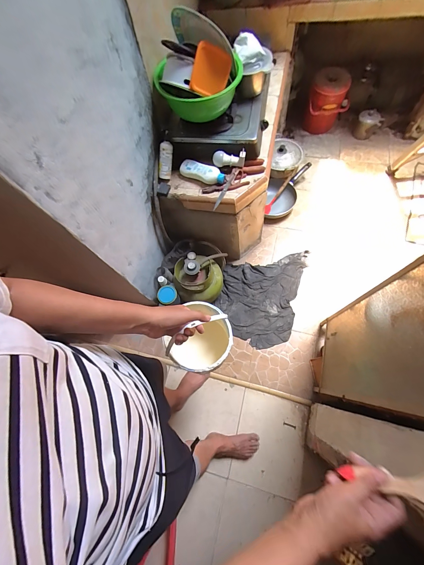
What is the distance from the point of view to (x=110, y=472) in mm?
271

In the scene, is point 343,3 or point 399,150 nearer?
point 343,3

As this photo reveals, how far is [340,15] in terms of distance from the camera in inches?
51.64

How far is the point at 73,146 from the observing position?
2.164 feet

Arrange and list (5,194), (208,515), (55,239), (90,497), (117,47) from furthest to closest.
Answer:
(208,515)
(117,47)
(55,239)
(5,194)
(90,497)

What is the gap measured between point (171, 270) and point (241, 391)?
709 millimetres

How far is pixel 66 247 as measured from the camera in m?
0.692

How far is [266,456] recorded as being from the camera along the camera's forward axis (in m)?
1.112

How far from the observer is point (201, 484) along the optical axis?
1096 millimetres

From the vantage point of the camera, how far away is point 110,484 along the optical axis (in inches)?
10.39

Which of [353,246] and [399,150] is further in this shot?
[399,150]

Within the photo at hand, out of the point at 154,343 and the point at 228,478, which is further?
the point at 154,343

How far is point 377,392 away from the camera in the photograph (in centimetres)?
64.2

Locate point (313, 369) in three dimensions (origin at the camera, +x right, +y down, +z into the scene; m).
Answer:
(0.498, 0.423, 1.217)

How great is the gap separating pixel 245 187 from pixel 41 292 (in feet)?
2.820

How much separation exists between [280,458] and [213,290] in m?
0.809

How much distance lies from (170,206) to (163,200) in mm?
48

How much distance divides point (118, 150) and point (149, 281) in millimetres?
586

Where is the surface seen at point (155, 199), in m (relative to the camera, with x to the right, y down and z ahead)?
(-0.248, -0.363, 1.089)

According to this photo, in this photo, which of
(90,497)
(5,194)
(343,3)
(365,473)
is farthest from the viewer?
(343,3)

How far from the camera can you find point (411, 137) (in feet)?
5.776

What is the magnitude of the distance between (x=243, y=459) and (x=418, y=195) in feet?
6.047

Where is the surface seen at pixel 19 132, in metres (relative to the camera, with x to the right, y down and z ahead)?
(-0.402, -0.314, 0.521)
